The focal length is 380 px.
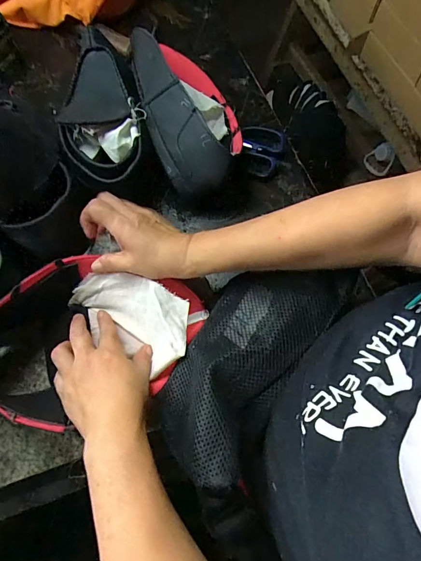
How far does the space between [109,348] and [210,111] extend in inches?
13.20

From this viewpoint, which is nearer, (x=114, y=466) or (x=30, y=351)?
(x=114, y=466)

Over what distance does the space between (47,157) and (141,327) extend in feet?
0.74

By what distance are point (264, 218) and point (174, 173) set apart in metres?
0.17

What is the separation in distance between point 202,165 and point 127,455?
0.33 meters

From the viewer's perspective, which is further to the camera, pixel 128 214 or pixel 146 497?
pixel 128 214

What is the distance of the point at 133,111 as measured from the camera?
1.638ft

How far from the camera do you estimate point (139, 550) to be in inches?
9.87

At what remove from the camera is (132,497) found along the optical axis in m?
0.27

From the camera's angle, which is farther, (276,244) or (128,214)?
(128,214)

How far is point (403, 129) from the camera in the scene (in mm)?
946

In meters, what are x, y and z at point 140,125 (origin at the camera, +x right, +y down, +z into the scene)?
(-0.088, -0.195, 0.481)

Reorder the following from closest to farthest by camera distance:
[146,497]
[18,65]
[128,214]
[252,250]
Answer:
[146,497], [252,250], [128,214], [18,65]

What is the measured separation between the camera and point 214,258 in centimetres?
38.2

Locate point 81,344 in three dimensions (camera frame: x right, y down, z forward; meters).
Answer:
(-0.131, 0.065, 0.386)

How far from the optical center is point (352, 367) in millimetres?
278

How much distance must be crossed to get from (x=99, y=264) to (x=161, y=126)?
200 millimetres

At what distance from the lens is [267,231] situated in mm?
364

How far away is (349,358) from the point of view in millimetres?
285

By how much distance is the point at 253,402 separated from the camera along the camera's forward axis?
0.36m

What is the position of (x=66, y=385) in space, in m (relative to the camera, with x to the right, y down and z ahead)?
(-0.140, 0.102, 0.372)

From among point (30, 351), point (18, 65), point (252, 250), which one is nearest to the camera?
point (252, 250)

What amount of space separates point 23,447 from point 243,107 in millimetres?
542
